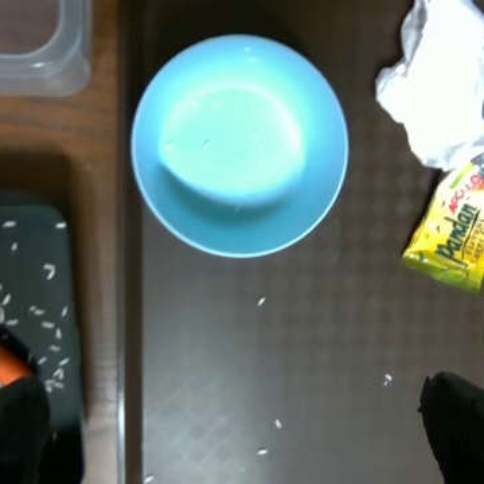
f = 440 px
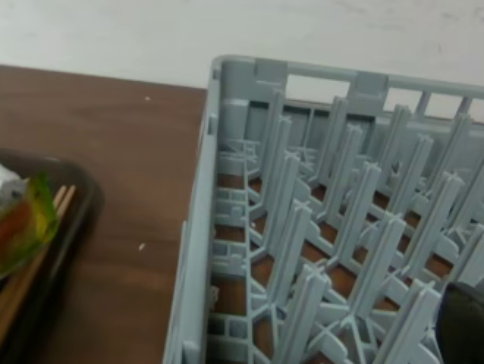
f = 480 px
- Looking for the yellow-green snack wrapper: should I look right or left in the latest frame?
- Left
